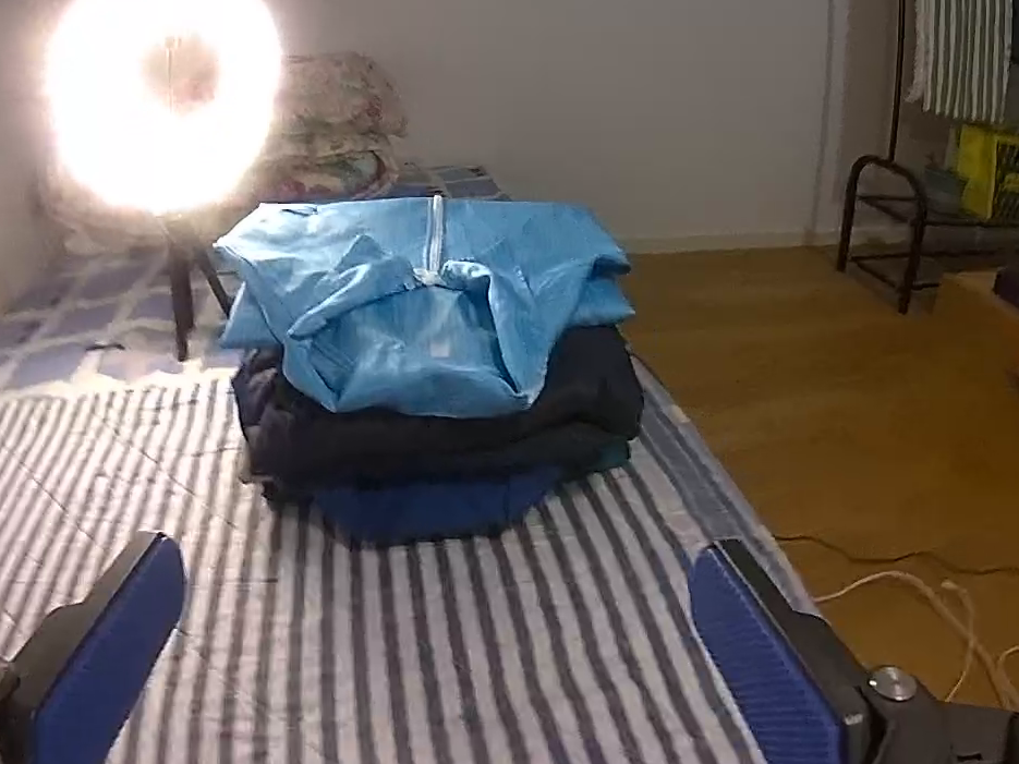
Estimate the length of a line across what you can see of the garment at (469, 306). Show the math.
Actual size ≈ 26.3 cm
Endpoints: (235, 306), (629, 306)
Apparent size = 629 − 235 = 394 px
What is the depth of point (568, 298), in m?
0.415
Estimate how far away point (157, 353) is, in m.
0.824
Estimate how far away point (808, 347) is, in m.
1.342
